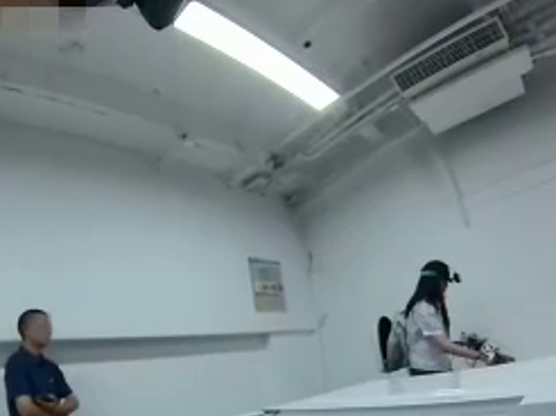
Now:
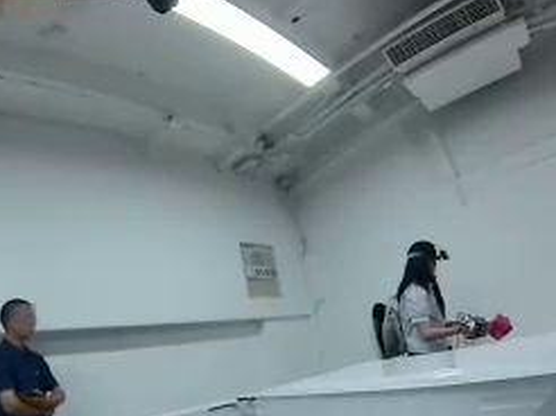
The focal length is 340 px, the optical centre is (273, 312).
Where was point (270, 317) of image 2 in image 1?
[275, 331]
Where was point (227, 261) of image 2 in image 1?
[234, 275]
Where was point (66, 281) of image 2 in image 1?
[78, 289]
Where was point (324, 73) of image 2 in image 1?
[333, 97]
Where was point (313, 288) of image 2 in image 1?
[318, 303]
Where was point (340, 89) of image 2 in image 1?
[348, 112]
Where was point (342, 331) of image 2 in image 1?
[346, 346]
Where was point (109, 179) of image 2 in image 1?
[123, 194]
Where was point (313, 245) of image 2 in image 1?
[319, 262]
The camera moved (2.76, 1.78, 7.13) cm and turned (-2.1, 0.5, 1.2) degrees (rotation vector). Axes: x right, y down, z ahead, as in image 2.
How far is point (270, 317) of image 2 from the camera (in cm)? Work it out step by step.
Match in image 1: (275, 331)
Lens distortion: small
Corrected for the turn = (275, 331) rotated by (2.1, -0.5, -1.2) degrees = (272, 319)
Shift in x = 272 − 270 = 2 px, too small to triangulate
Depth ≈ 317.7 cm
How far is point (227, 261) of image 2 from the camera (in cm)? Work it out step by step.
Match in image 1: (234, 275)
Lens distortion: small
Corrected for the turn = (234, 275) rotated by (2.1, -0.5, -1.2) degrees = (230, 263)
Shift in x = 230 − 227 = 3 px, too small to triangulate
Depth ≈ 296.2 cm
